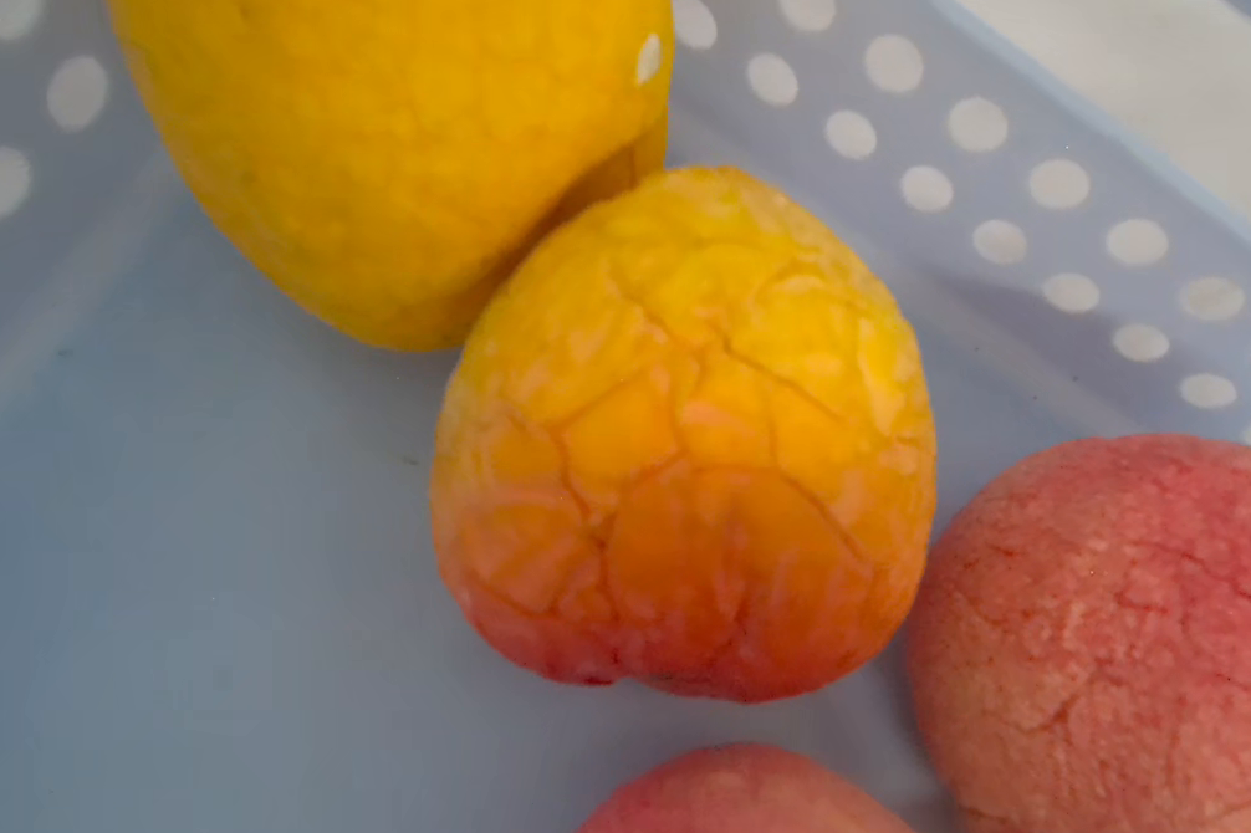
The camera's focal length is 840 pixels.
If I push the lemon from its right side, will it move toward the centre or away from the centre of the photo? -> Away from the centre
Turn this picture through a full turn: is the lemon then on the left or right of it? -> Left
